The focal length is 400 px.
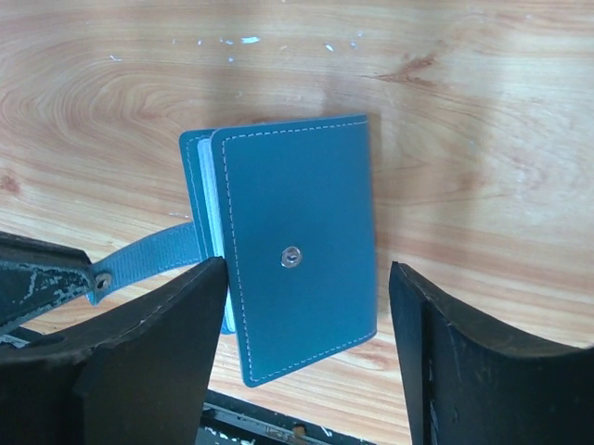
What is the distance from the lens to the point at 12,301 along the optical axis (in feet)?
0.46

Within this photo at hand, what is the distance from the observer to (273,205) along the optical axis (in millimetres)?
154

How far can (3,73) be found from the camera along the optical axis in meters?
0.24

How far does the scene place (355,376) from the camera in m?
0.22

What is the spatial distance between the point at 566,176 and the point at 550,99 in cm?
3.1

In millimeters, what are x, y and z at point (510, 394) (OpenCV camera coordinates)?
(28, 23, 51)

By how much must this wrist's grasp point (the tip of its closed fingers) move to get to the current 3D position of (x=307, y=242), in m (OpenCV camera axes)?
(0.001, -0.009, 0.014)

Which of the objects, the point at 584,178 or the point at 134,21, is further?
the point at 134,21

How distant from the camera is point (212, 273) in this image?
0.13 meters

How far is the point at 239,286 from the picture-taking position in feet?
0.50

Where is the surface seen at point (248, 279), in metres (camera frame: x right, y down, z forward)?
(-0.018, 0.022, 0.153)

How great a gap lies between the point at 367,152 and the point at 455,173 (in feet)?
0.13

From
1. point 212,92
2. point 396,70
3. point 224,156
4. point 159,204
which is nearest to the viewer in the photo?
point 224,156

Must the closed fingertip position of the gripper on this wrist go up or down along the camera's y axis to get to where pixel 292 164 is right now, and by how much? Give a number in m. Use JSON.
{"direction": "up", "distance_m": 0.040}

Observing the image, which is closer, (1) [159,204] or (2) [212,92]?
(2) [212,92]

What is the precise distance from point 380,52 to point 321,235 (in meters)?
0.08

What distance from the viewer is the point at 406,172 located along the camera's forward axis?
17.5 cm

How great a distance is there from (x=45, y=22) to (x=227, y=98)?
0.12 metres

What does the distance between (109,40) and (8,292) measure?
138mm

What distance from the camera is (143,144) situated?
0.22 metres

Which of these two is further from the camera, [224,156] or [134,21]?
[134,21]

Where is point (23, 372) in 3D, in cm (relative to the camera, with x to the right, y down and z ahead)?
(-3.4, 1.9, 5.2)

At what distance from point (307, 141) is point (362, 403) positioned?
153mm

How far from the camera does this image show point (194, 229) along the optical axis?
185 millimetres

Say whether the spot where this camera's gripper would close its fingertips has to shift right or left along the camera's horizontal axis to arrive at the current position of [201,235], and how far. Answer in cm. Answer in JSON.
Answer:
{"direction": "left", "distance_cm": 4.6}

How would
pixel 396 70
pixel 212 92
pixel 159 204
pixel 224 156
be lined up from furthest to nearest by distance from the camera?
pixel 159 204 > pixel 212 92 > pixel 396 70 > pixel 224 156

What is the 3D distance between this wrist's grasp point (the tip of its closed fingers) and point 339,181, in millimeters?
41
